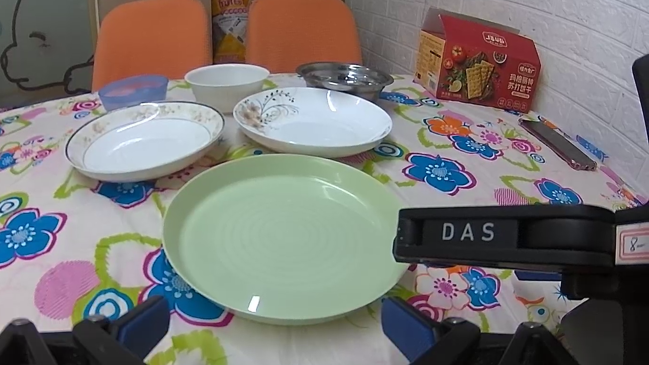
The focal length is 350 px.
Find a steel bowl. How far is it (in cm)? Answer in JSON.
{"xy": [329, 71], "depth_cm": 52.5}
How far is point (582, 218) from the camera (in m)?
0.075
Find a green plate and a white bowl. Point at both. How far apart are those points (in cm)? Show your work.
Green plate: at (279, 237), depth ≈ 26.2 cm
White bowl: at (216, 88), depth ≈ 41.1 cm
Offset in the image plane ≈ 19.0 cm
Depth offset = 41.1 - 26.2 = 14.9 cm
Straight-line distance = sqrt(offset in the image plane^2 + depth offset^2) = sqrt(19.0^2 + 14.9^2) = 24.1 cm
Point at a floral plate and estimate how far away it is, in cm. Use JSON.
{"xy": [153, 139], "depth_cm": 38.3}
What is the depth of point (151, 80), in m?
0.470
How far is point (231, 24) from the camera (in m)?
1.221
